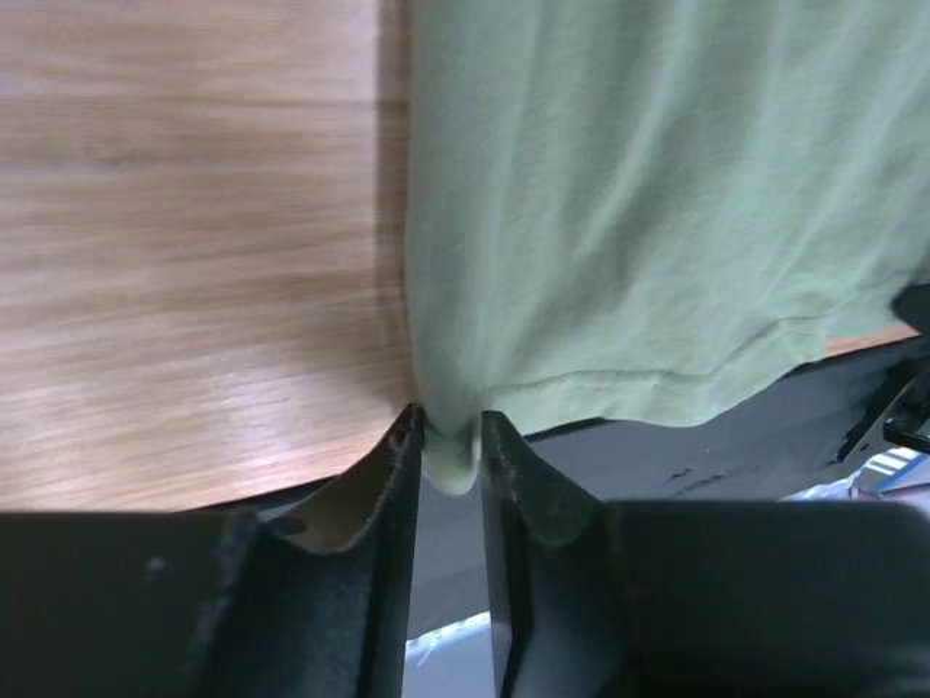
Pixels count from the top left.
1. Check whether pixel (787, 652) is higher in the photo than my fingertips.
no
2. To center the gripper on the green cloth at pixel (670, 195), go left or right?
right
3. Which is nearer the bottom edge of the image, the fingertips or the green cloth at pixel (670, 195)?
the fingertips
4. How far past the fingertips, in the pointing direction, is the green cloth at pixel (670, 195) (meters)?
about 0.035 m
